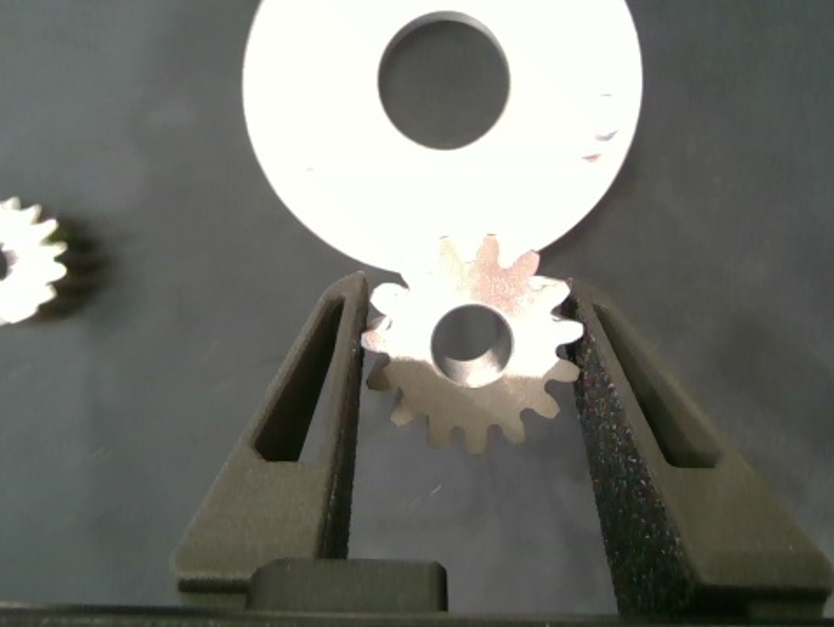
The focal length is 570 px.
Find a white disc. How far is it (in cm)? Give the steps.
Location: (384, 192)
Edges: (250, 133), (632, 133)
Apparent size = 632 - 250 = 382 px
Real size: about 13.4 cm
Depth = focal length * real size / apparent size = 570 * 13.4 / 382 = 20.0 cm
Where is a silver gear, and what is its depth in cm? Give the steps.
Location: (473, 393)
Edges: (397, 402), (562, 281)
Apparent size = sqrt((562 - 397)^2 + (402 - 281)^2) = 205 px
Real size: about 3.8 cm
Depth = focal length * real size / apparent size = 570 * 3.8 / 205 = 10.6 cm
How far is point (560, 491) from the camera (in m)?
0.208
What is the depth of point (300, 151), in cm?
19.9
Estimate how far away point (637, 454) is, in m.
0.080
